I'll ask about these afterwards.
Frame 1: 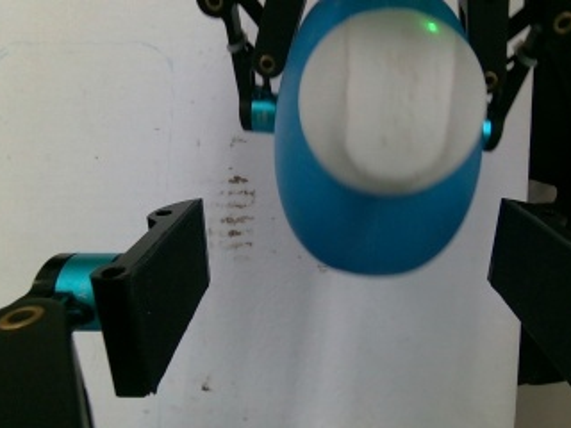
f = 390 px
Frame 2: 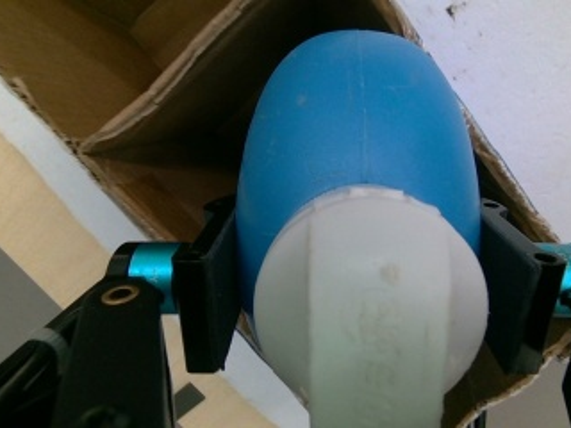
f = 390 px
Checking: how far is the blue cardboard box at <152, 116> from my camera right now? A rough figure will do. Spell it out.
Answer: Five inches
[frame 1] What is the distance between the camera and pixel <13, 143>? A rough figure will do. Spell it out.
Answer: Fourteen inches
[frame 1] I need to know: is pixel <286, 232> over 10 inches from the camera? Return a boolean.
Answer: True
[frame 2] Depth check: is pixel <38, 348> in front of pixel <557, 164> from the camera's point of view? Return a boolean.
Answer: True
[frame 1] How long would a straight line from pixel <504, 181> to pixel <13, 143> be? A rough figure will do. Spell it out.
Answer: Seventeen inches
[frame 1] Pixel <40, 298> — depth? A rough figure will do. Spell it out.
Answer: Three inches
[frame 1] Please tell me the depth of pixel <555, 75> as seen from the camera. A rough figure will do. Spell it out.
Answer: Sixteen inches
